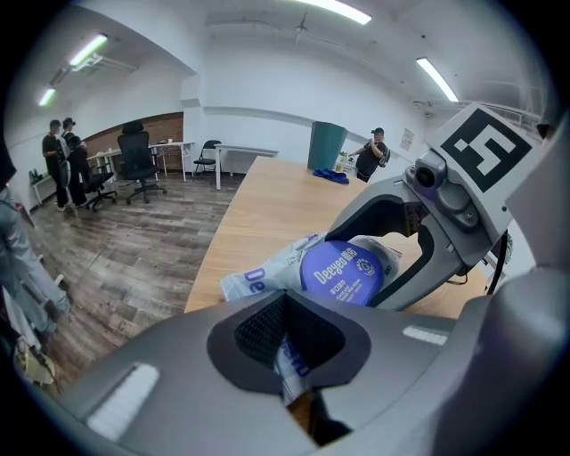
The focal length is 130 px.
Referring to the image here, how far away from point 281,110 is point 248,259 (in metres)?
3.074

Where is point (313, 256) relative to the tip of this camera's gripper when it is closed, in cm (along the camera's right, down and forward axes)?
(2.1, -2.2, 1.4)

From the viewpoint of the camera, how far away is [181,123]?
2108 mm

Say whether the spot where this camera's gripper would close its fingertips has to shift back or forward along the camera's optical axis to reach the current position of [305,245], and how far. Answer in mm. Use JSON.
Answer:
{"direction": "forward", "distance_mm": 30}

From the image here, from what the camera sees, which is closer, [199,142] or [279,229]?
[279,229]

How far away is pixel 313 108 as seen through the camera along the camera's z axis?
7.199ft

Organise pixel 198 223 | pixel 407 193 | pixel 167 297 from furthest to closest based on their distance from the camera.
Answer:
1. pixel 198 223
2. pixel 167 297
3. pixel 407 193

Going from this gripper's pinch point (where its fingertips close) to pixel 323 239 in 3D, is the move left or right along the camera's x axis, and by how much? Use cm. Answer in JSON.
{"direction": "right", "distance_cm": 3.8}

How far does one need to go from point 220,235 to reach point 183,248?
118.7cm

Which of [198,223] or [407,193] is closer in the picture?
[407,193]

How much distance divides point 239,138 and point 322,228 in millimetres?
3068

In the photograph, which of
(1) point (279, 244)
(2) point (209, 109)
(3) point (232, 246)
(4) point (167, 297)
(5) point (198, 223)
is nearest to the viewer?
(3) point (232, 246)

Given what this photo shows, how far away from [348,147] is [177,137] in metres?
3.980

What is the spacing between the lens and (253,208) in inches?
9.11

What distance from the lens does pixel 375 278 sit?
0.367 feet

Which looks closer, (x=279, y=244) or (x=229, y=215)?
(x=279, y=244)

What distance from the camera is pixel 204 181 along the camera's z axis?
8.028 ft

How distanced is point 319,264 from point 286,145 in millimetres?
3087

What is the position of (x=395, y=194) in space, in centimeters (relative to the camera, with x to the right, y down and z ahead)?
(10.5, -2.7, 10.3)

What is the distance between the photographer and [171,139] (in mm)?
2080

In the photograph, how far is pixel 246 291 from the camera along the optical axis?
0.340 ft

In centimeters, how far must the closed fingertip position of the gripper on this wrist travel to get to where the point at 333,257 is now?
4.7

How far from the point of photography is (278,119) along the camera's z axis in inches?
92.48

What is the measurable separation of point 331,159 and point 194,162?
2.628 metres

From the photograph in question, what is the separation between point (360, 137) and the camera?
258.5 cm

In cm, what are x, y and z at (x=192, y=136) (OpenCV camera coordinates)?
(-194.1, -184.9, 222.8)

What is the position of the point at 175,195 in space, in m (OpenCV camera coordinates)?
(-1.738, -0.444, 1.768)
